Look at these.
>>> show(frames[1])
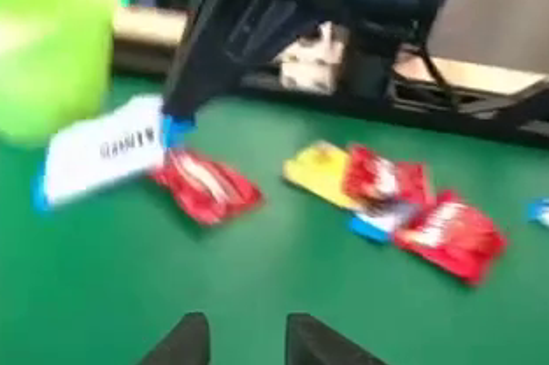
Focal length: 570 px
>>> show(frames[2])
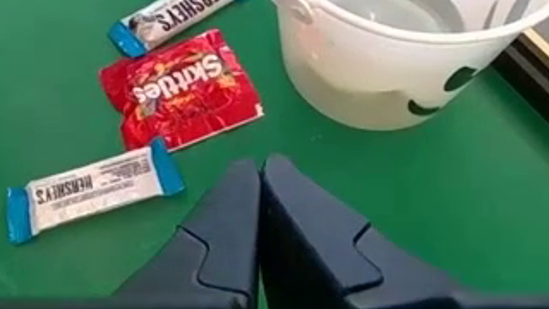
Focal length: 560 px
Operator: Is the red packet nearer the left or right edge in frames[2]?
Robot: left
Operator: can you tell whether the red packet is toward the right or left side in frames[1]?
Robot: right
